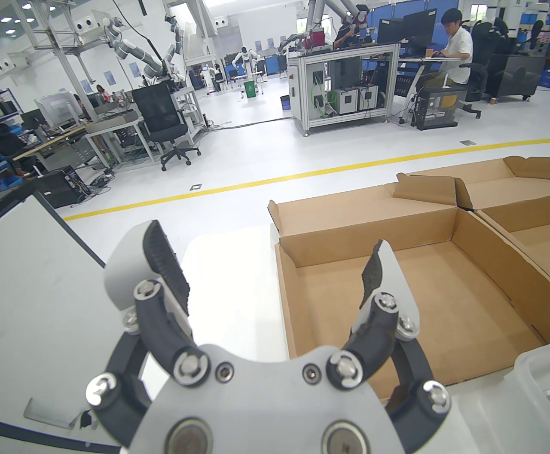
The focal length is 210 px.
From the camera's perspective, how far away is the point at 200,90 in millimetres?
5756

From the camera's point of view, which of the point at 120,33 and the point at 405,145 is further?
the point at 120,33

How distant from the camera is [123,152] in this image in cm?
361.0

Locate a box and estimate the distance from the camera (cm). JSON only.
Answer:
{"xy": [447, 292], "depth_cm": 28.8}

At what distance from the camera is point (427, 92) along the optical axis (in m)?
2.287

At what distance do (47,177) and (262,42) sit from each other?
208.17 inches

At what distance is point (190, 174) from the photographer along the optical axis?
101.30 inches

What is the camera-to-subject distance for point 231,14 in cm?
449.5

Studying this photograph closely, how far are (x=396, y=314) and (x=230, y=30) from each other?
22.978 feet

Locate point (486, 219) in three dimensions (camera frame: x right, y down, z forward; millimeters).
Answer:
(336, -16, 294)

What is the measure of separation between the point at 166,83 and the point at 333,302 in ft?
12.089

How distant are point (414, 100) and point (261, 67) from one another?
456.0 centimetres

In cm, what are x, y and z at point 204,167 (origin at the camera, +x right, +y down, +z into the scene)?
(-82.5, -79.8, 264.1)

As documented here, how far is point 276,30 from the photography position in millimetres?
4532

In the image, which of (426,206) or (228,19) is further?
(228,19)

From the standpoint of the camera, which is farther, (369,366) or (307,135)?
(307,135)

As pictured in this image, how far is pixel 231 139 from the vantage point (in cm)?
328.6

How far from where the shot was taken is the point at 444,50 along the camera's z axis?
2.240 metres
